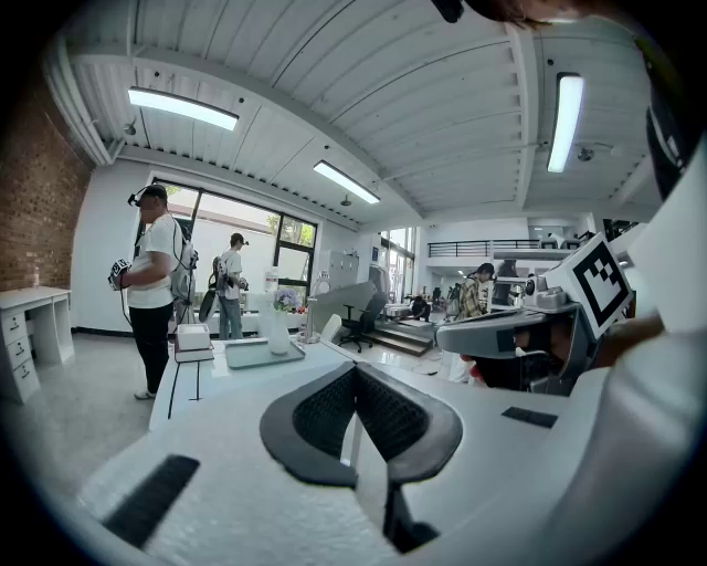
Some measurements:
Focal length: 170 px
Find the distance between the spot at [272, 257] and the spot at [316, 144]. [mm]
~2325 mm

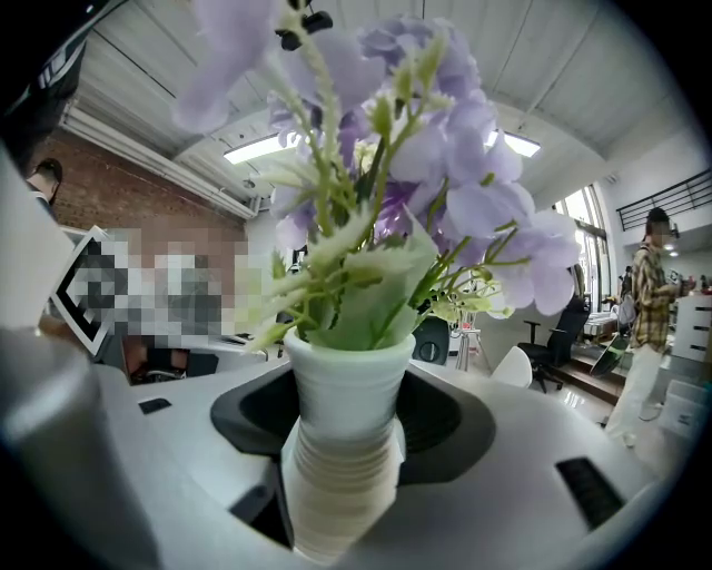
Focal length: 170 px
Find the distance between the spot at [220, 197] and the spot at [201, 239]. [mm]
~759 mm

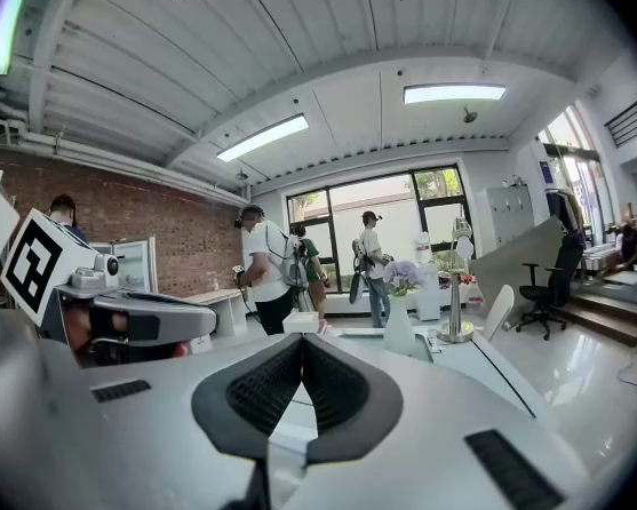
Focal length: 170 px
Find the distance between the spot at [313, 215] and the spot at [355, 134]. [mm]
~1705 mm

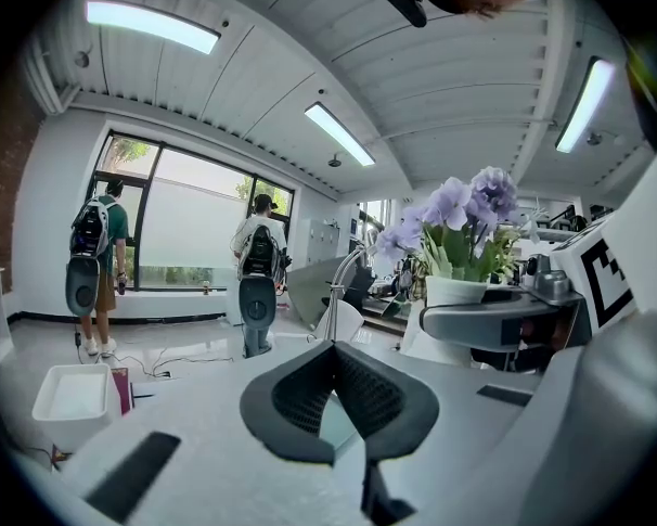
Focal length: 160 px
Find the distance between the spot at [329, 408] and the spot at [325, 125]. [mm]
~2074 mm

